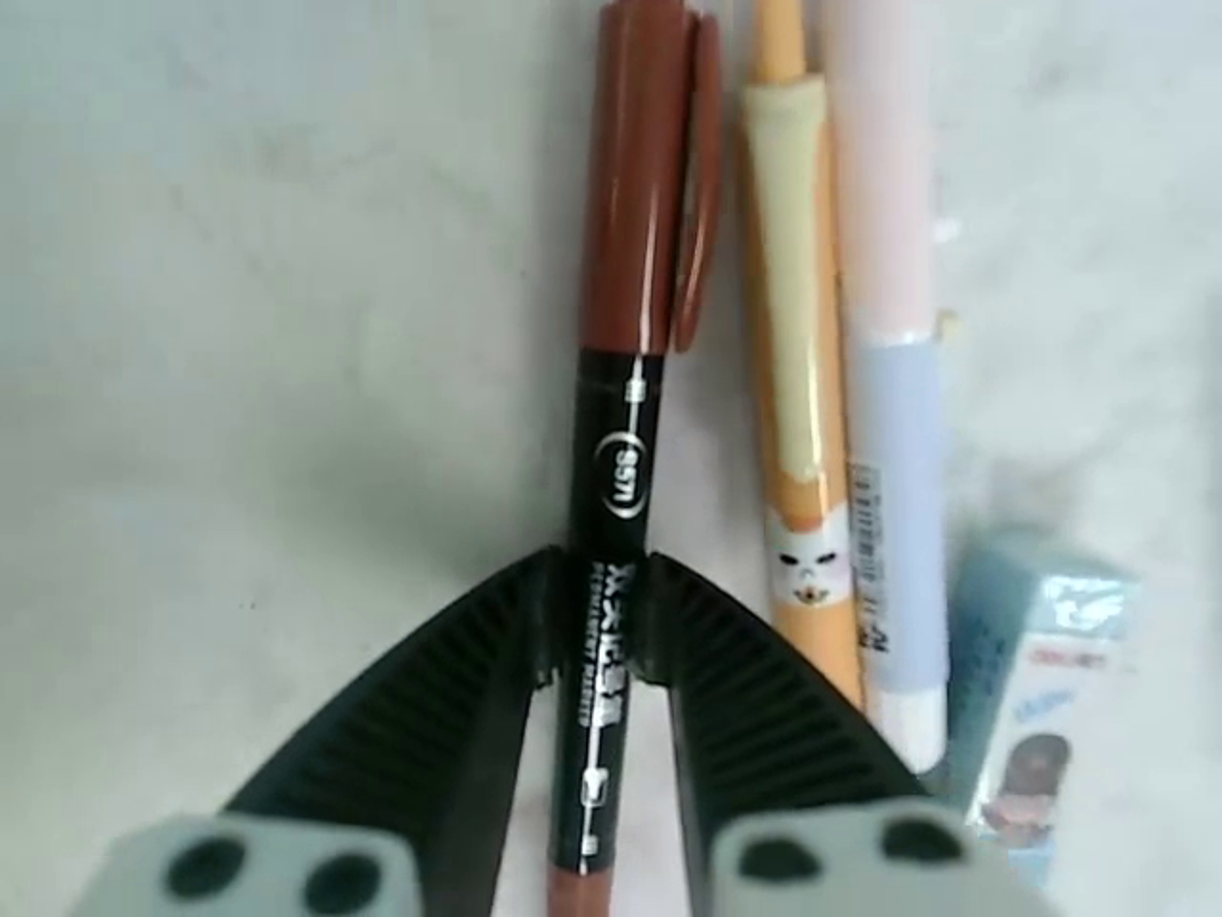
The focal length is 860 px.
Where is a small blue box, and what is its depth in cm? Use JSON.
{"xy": [1032, 746], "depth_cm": 11.5}
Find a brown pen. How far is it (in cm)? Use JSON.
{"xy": [631, 230], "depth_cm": 10.3}
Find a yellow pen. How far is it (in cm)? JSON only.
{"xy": [799, 384], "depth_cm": 11.0}
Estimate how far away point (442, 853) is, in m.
0.079
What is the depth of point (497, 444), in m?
0.116
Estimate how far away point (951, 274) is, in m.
0.116
